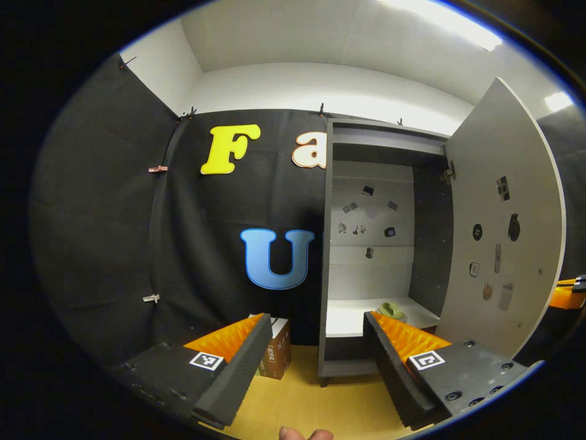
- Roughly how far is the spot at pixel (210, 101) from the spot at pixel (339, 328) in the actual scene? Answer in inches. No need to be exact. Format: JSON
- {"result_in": 58}
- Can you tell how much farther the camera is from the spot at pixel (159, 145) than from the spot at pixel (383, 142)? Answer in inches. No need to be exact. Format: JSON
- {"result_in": 11}
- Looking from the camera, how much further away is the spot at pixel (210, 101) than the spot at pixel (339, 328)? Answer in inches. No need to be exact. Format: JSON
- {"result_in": 19}
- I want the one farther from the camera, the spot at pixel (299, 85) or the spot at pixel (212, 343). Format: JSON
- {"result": "spot at pixel (299, 85)"}
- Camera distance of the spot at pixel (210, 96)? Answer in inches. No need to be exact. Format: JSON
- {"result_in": 38}
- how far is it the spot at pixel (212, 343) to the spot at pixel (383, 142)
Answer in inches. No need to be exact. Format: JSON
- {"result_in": 24}
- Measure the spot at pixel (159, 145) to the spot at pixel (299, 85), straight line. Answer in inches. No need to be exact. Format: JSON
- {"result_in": 36}
